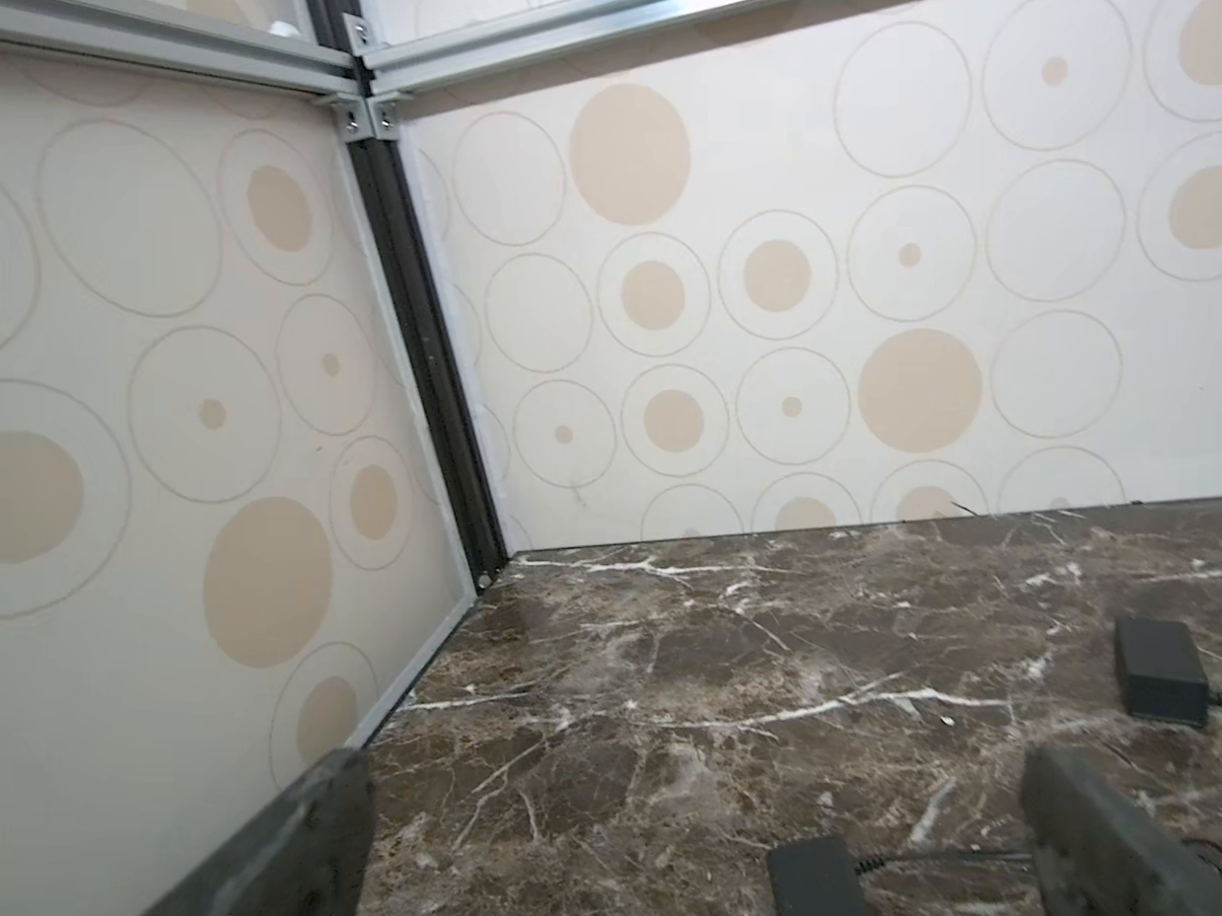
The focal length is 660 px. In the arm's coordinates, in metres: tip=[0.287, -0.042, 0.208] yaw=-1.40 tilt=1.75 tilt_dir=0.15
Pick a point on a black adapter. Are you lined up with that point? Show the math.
Black adapter: pixel (1158, 661)
Where the gripper would land if lowered vertically: below the image
Offset right in the image ≈ 0.218 m
Offset up in the image ≈ 0.217 m
Image right, in the arm's axes = (cos(yaw), sin(yaw)) = (cos(-1.40), sin(-1.40)) = (0.170, -0.985)
Image up, in the arm's axes = (-sin(yaw), cos(yaw)) = (0.985, 0.170)
Move = offset right × image right + offset up × image up = 0.218 × (0.170, -0.985) + 0.217 × (0.985, 0.170) = (0.251, -0.178) m
New position = tip + move = (0.287, -0.042) + (0.251, -0.178) = (0.538, -0.220) m
Length of the move = √(0.251² + (-0.178)²) = 0.308 m
Lined up (within 0.02 m)? 0.308 ≥ 0.02, so no
